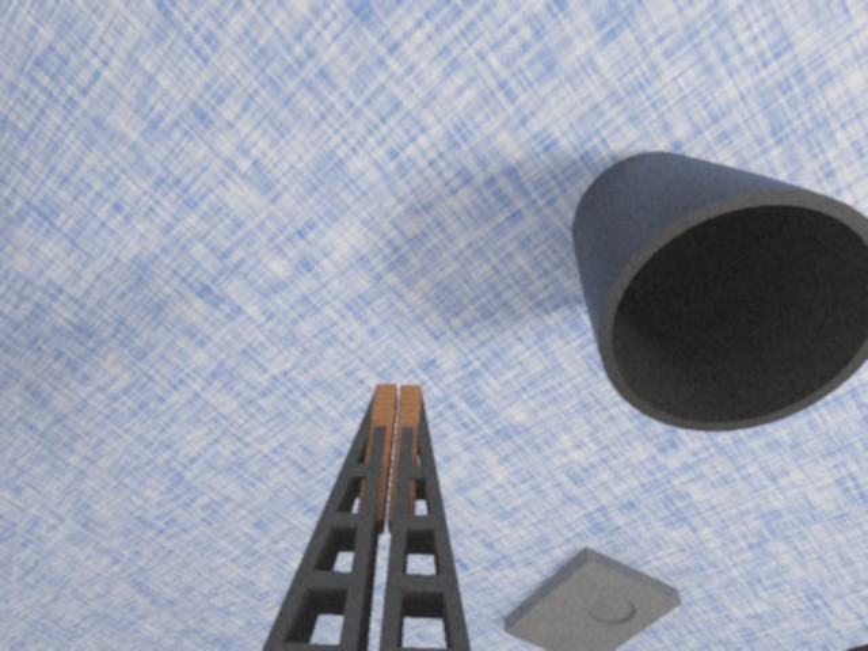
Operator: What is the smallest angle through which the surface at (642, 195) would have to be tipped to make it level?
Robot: 86 deg
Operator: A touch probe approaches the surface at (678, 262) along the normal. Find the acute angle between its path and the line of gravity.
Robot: 0 deg
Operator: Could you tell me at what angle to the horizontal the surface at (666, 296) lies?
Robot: 85 deg
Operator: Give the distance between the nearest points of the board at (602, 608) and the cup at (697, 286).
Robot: 20.3 cm
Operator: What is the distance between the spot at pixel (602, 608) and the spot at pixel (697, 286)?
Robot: 27.5 cm
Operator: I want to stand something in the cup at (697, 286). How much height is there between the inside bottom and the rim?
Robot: 9.8 cm
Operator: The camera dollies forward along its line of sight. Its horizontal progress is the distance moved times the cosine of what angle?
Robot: 61 deg
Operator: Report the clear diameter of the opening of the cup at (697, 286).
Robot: 7.5 cm
